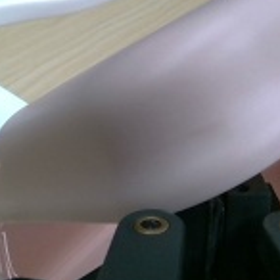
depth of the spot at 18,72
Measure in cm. 42.7
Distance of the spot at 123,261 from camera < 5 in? yes
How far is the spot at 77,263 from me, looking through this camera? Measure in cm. 30.3
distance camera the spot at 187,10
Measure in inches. 22.3
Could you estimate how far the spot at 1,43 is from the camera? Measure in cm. 45.0
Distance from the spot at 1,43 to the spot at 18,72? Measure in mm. 48
